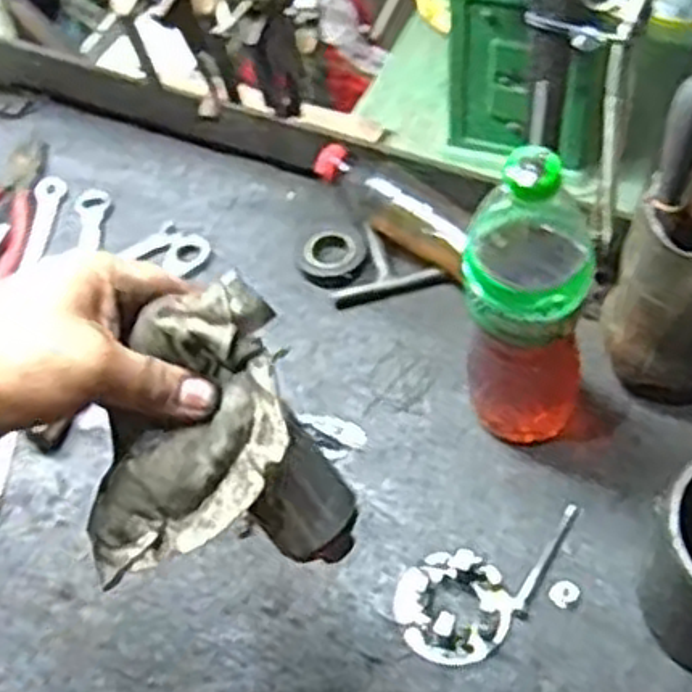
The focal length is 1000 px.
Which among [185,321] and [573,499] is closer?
[185,321]

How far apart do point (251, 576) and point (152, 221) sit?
1.133ft

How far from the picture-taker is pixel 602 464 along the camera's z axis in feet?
2.418

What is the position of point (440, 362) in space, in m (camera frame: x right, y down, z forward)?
(0.075, 0.013, 0.792)

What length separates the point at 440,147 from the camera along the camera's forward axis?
99.3 centimetres

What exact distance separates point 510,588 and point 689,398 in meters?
0.194

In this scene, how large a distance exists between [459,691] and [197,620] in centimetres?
18.3

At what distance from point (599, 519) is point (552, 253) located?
0.686 feet

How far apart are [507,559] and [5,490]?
36.8cm

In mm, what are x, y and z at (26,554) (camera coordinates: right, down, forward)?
(-225, 146, 744)

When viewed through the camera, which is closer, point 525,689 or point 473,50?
point 525,689

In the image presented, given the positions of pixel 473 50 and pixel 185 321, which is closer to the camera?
pixel 185 321

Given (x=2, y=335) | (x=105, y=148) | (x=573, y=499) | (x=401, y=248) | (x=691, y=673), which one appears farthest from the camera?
(x=105, y=148)

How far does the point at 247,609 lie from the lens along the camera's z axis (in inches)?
27.68

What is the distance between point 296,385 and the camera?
0.795 m

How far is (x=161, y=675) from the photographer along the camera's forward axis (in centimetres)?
69.1

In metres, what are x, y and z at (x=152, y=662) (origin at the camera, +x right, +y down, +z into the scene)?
(-0.127, 0.209, 0.695)

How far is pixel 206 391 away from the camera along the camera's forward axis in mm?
488

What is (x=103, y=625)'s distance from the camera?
2.338 feet

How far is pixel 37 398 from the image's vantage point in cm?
44.1

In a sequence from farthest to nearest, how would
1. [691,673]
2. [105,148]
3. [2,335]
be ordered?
[105,148] > [691,673] > [2,335]

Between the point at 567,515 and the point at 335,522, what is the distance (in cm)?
24.2

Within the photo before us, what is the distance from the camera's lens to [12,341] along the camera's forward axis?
457 millimetres
